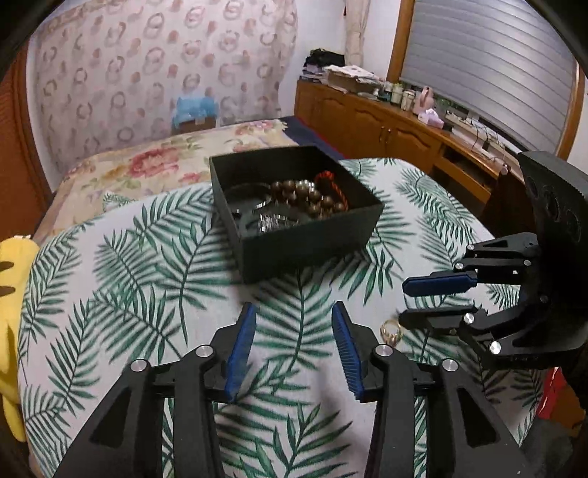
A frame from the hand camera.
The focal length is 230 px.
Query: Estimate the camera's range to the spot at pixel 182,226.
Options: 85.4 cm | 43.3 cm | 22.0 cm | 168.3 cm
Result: 22.0 cm
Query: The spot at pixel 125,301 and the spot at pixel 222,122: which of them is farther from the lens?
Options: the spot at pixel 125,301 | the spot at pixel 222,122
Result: the spot at pixel 222,122
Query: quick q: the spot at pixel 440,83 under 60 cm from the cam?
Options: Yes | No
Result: No
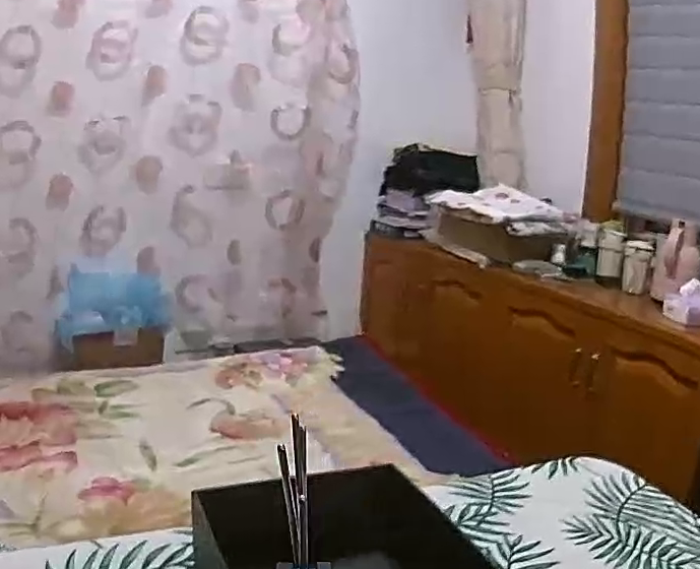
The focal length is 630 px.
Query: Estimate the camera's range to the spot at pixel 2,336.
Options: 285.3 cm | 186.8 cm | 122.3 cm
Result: 186.8 cm
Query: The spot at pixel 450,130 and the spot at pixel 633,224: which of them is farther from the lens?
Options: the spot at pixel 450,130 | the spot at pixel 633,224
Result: the spot at pixel 450,130
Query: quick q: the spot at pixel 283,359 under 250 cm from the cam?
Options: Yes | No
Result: Yes
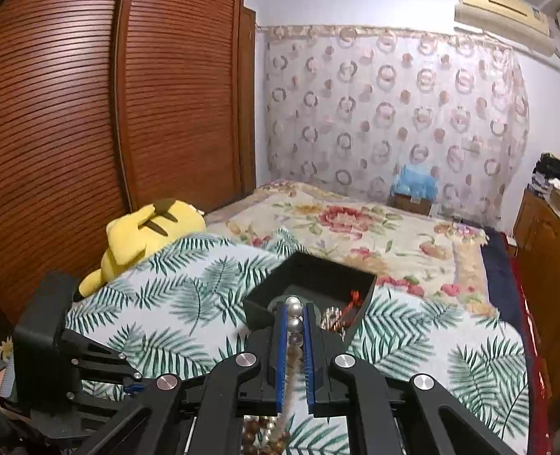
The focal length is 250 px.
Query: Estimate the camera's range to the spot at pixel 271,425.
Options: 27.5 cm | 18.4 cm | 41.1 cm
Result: 18.4 cm
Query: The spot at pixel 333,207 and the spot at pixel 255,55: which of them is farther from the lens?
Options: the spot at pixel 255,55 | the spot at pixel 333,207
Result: the spot at pixel 255,55
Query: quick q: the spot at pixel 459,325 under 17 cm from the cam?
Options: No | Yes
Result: No
